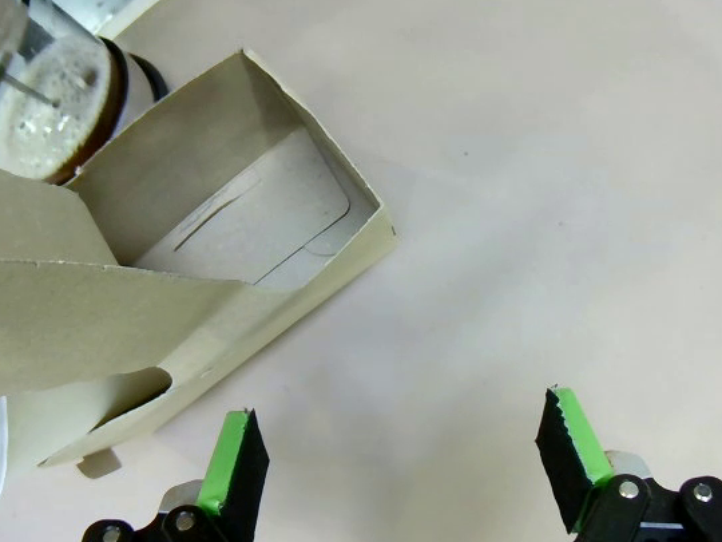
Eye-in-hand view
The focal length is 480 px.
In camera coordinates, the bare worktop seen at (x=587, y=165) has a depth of 228 mm.
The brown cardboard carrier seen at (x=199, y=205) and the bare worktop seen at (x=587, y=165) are 208 mm apart.
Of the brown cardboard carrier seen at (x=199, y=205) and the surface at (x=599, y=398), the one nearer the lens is the surface at (x=599, y=398).
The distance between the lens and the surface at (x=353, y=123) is 250 mm.
